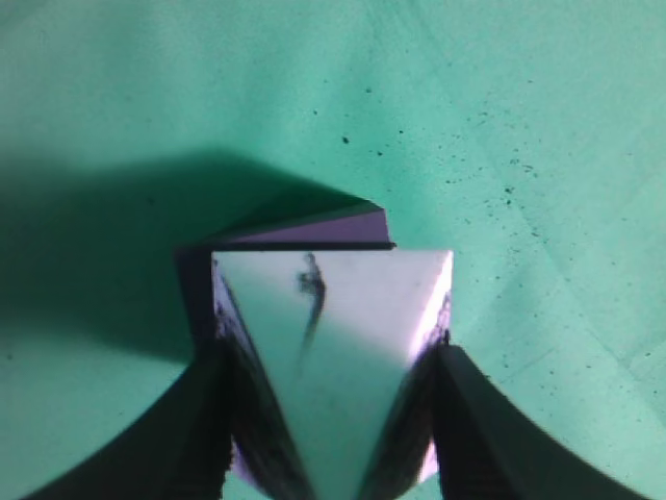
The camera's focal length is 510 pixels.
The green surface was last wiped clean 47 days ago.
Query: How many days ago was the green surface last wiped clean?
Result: It was last wiped clean 47 days ago.
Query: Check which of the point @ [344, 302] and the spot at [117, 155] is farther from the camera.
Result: The spot at [117, 155]
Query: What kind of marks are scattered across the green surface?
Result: Small dark specks
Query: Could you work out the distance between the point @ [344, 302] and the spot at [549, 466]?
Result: 0.051 metres
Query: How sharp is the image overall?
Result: Somewhat soft and blurry
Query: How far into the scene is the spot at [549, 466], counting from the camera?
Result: 0.071 metres
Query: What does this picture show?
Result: A close view of dark gripper fingers at a pale, shiny-looking object with a dark purple block-like shape behind it, on a green surface.
